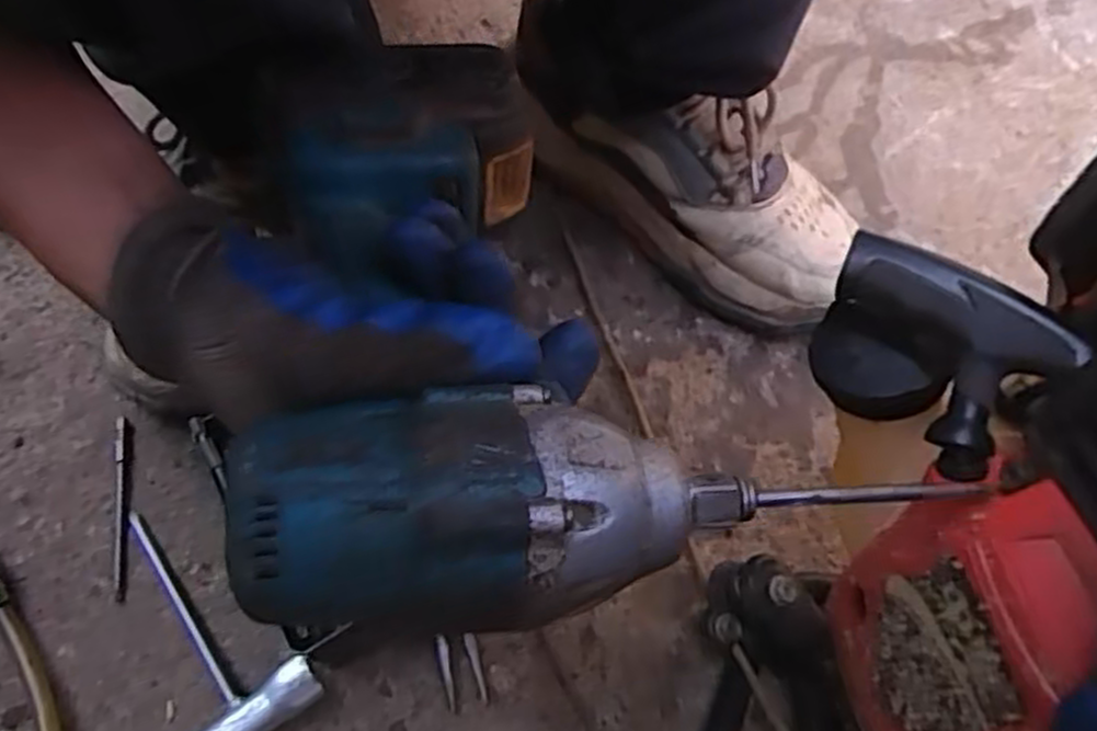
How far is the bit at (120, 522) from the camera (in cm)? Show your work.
Edges: (125, 417), (120, 604)
True span ≈ 9.9 cm
Span in the image = √((125 - 120)² + (604 - 417)²) = 187 px
Focal length ≈ 850 px
Depth = focal length · true span / span in the image = 850 · 9.9 / 187 = 45.0 cm
